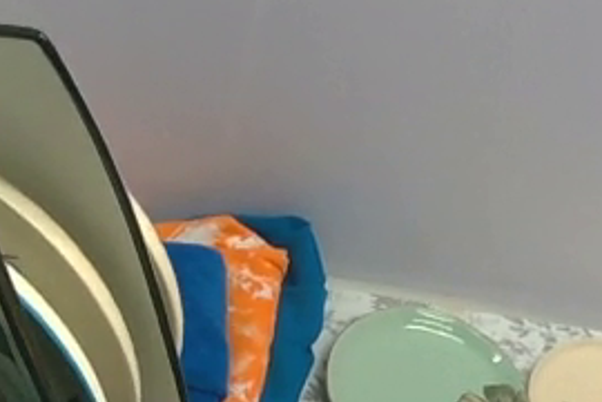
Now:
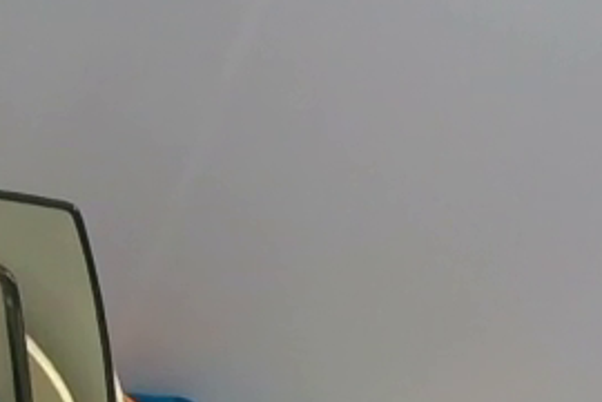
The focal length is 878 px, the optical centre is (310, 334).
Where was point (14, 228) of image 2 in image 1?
out of view
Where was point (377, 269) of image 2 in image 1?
[507, 50]
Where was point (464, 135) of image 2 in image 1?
out of view
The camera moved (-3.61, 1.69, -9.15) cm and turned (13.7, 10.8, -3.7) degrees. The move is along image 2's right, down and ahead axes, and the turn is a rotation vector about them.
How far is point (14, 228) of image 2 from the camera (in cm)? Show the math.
Same point in image 1: out of view, so can't triangulate
Estimated depth ≈ 38.0 cm
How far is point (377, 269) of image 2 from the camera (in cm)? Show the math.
Same point in image 1: (507, 50)
Lens distortion: small
With the camera's turn undone = (507, 50) rotated by (-13.7, -10.8, 3.7) degrees = (343, 281)
Disparity in x = 343 − 377 = -34 px
Pixels from centre = 343 − 310 = 33 px
Depth = (focal length × move right − pixels from centre × move ahead) / disparity = (878 × (-3.61) − 33 × (-9.15)) / (-34) = (-3169.58 − (-301.95)) / (-34) = -2867.63 / (-34) = 84.3 cm
